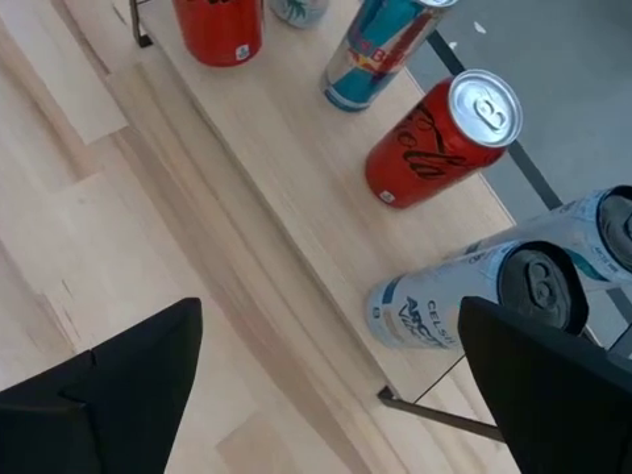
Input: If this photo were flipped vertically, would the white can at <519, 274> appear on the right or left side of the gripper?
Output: right
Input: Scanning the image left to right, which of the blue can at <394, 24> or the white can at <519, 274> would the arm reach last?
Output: the white can
